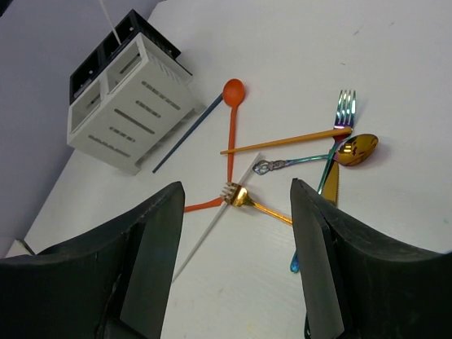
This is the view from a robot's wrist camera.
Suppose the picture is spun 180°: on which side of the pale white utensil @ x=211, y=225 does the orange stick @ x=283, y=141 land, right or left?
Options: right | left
left
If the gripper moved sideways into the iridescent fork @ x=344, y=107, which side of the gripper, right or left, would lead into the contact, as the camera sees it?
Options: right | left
right
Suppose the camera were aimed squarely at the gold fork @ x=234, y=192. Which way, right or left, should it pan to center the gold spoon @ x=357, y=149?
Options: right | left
right
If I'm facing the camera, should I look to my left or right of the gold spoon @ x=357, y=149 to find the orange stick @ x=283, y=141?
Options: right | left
right
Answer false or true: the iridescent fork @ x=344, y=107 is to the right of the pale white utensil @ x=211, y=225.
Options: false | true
true
